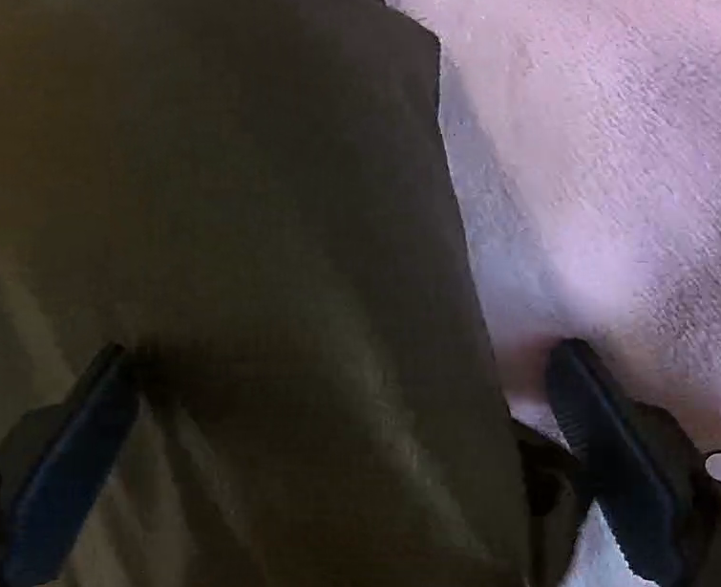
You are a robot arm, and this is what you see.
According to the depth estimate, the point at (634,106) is 4 inches from the camera.
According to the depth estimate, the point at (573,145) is 4 inches from the camera.
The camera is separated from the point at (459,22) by 4 inches.
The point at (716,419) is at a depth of 4 inches.
